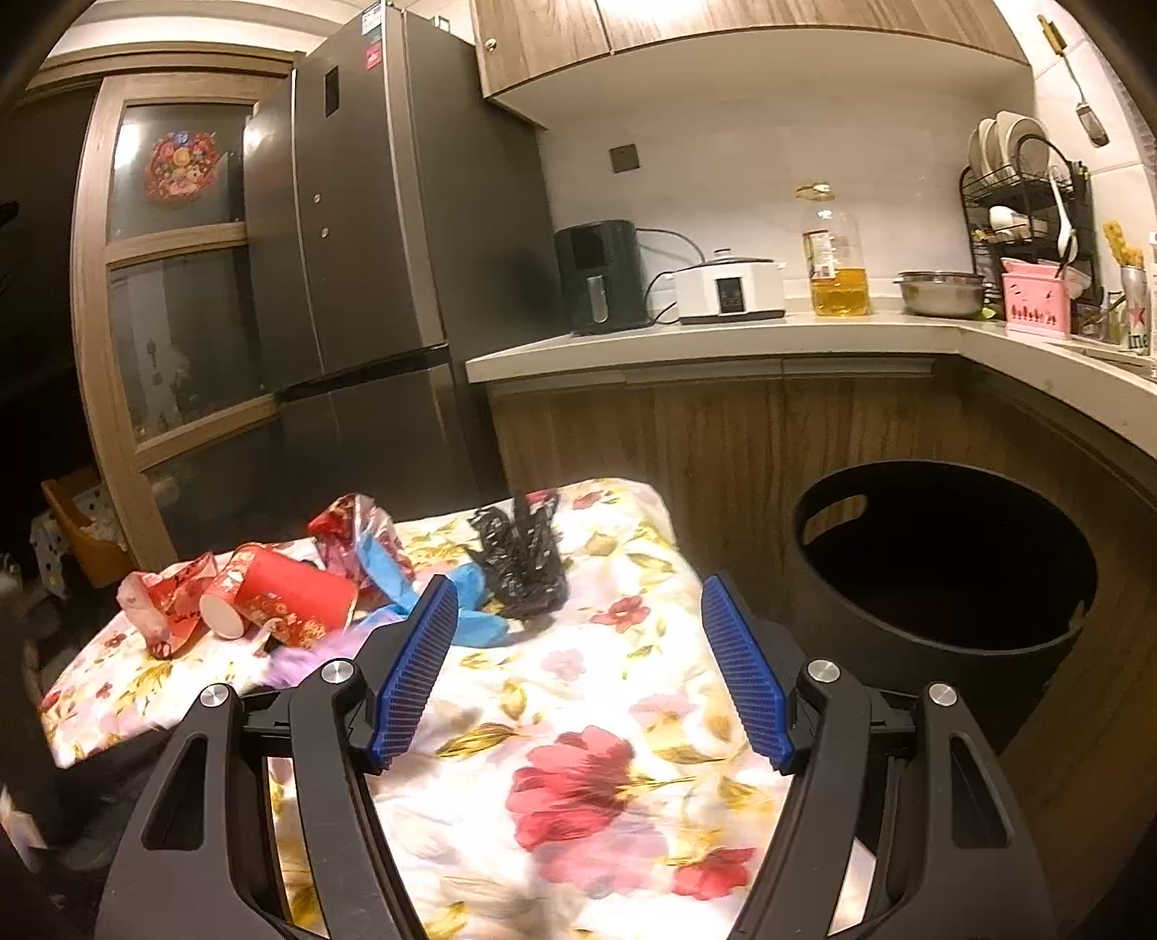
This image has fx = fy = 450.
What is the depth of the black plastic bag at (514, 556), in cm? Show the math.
Physical span ≈ 7.2 cm
Edges: (474, 561), (558, 552)
Apparent span = √((558 - 474)² + (561 - 552)²) = 84 px
Depth = focal length × physical span / apparent span = 450 × 7.2 / 84 = 38.6 cm
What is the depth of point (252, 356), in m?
1.138
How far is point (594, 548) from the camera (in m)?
0.417
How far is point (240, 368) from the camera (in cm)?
110.1
